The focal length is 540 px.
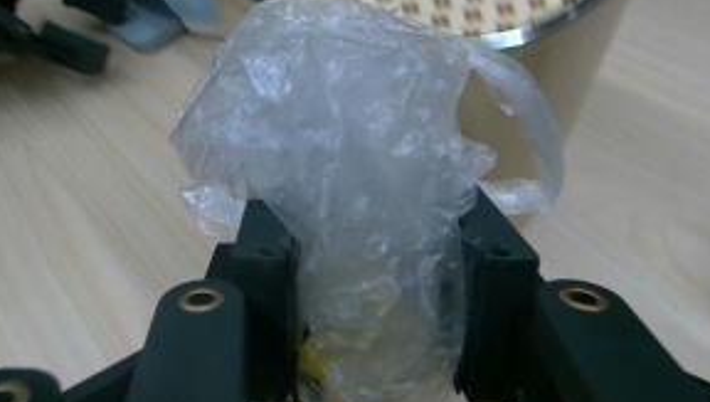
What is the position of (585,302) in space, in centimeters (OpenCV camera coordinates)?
(3.1, 1.4, 7.6)

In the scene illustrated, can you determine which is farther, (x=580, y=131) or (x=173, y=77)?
(x=173, y=77)

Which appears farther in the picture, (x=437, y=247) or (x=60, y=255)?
(x=60, y=255)

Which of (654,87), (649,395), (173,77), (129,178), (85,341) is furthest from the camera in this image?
(173,77)

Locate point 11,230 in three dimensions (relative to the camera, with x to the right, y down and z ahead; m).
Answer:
(-0.176, 0.015, 0.261)

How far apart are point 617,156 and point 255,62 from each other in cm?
22.9

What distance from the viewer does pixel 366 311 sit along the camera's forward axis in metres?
0.09

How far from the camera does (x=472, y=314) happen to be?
82 mm

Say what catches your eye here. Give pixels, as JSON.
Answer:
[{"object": "crumpled clear plastic bag", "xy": [346, 114]}, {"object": "pot", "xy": [580, 30]}]

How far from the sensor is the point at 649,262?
23.9 centimetres

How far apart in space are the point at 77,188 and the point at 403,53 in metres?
0.24

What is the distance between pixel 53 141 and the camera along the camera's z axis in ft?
0.98

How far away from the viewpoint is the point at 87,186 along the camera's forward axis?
0.28 meters

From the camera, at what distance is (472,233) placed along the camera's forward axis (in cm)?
8.5

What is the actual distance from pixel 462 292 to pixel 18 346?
21.8 centimetres

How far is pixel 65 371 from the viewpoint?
0.710 feet

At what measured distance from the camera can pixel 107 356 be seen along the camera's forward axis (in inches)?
8.65

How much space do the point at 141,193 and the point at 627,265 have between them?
23.2 cm
